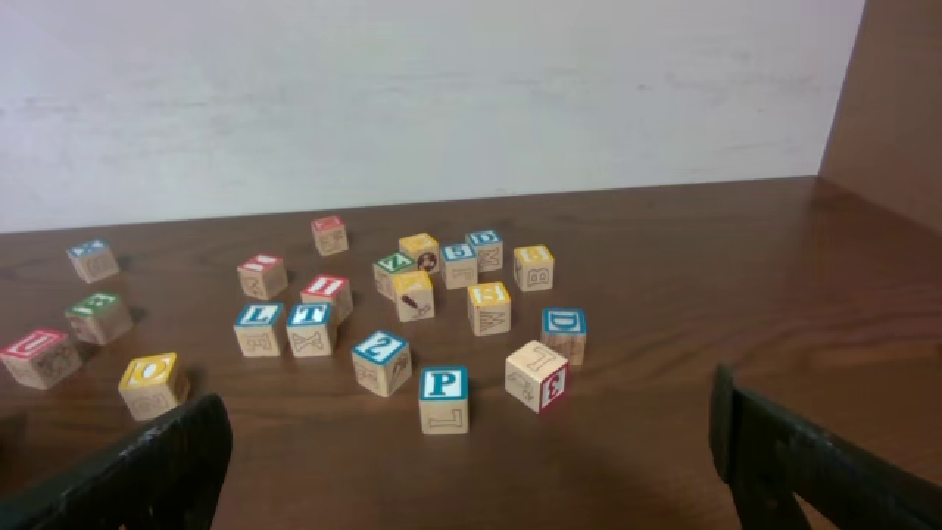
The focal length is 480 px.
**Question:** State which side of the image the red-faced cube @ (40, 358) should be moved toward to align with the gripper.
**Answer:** right

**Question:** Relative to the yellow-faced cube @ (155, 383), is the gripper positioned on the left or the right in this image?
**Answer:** right

